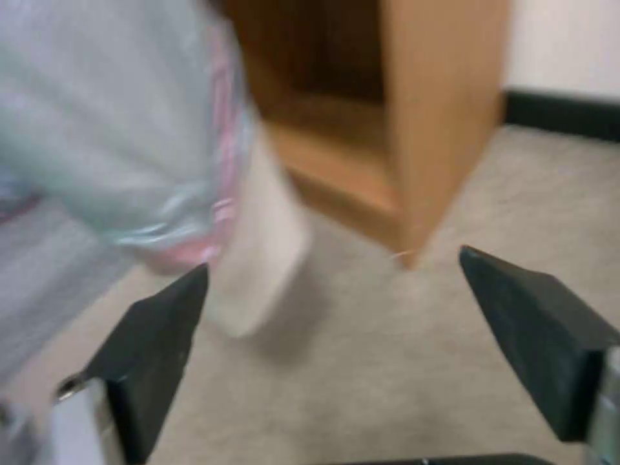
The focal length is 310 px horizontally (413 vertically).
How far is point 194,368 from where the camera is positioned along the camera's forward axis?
0.428m

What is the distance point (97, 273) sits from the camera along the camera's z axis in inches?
24.11

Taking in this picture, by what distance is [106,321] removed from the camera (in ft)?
1.717
